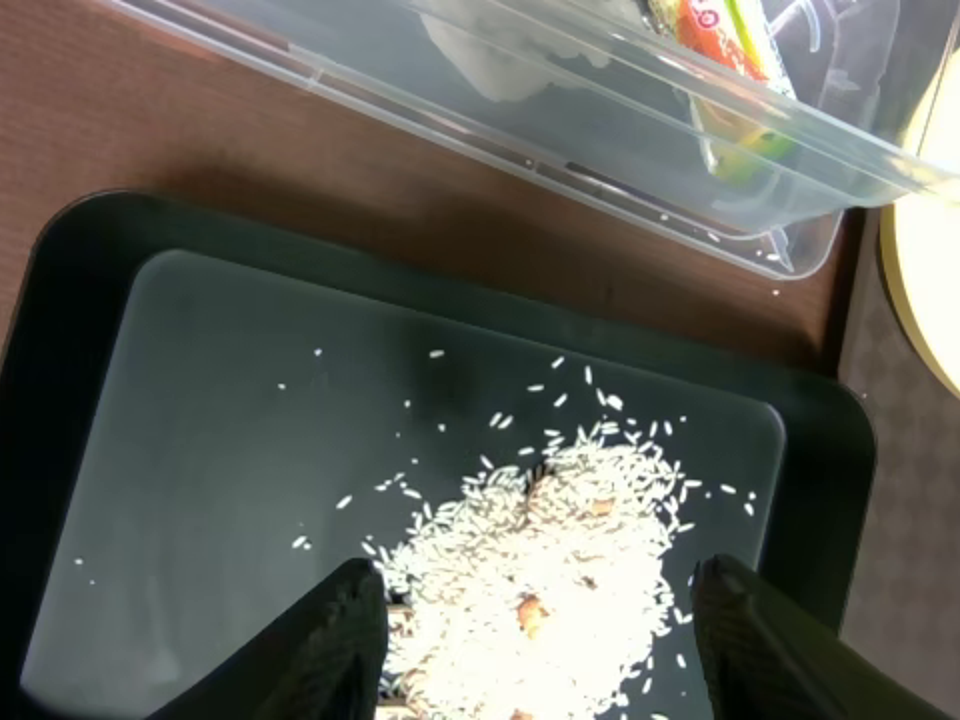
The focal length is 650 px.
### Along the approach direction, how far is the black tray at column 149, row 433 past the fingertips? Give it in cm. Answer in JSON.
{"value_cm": 11.2}

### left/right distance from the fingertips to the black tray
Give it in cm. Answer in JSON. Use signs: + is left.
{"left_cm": 12.8}

